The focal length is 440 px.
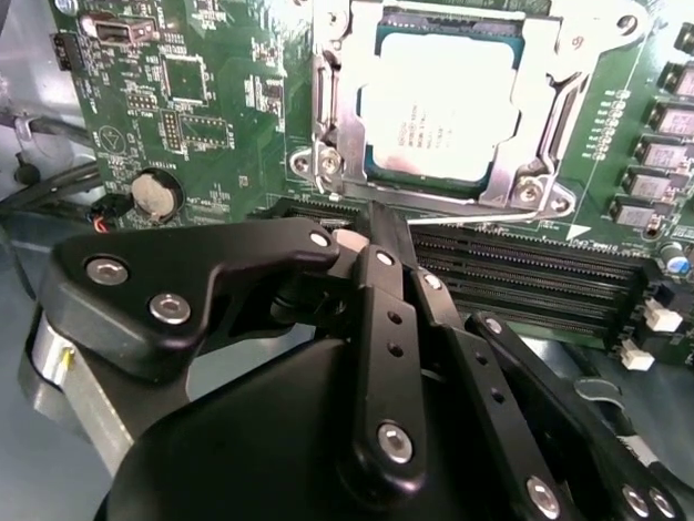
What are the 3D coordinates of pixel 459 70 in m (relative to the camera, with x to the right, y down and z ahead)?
(0.034, -0.057, 0.130)

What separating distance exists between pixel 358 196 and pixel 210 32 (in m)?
0.077

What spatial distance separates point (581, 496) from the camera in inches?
3.39

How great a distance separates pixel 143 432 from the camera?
62 mm

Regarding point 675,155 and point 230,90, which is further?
point 230,90

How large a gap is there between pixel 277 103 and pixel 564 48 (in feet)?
0.307

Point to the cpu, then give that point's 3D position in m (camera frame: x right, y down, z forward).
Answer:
(437, 103), at (0.028, -0.049, 0.137)

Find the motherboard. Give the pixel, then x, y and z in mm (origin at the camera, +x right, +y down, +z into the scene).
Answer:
(206,94), at (-52, -62, 163)

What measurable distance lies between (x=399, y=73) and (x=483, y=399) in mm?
99

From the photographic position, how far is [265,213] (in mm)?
175

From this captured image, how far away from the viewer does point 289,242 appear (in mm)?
109

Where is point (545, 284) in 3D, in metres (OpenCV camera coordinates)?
(0.078, 0.009, 0.171)

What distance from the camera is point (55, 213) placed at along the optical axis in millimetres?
242

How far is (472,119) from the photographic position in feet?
0.449

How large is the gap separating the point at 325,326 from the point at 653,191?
0.111 metres

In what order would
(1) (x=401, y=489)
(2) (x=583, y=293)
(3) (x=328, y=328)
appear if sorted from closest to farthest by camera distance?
(1) (x=401, y=489) → (3) (x=328, y=328) → (2) (x=583, y=293)

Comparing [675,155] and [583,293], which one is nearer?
[675,155]

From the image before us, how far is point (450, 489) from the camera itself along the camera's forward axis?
0.071 m

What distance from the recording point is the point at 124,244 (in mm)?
82
